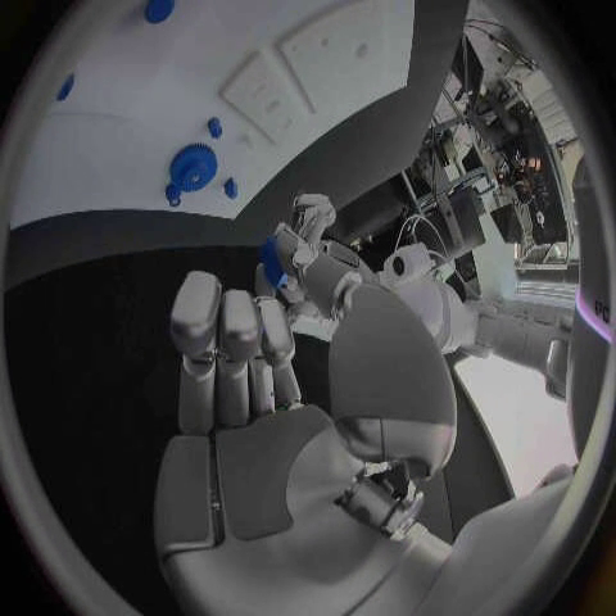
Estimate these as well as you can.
- Estimate the extra distance from the camera to pixel <249, 231> compared with pixel <188, 150>. Give it in centimetres.
= 31.8
- What's the z-distance of the blue gear at <194, 168> from the camera? Give it in centimetres.
= 15.5
- How much distance separates the camera from pixel <363, 161>? Give it in centimetres.
= 37.0
- pixel <277, 175> vs pixel <365, 170>, which is further away
= pixel <365, 170>
- Camera distance of pixel <258, 177>? Give it in centimetres.
= 26.6
- Give me the depth of pixel <158, 207>. Give it in centimetres.
= 18.0
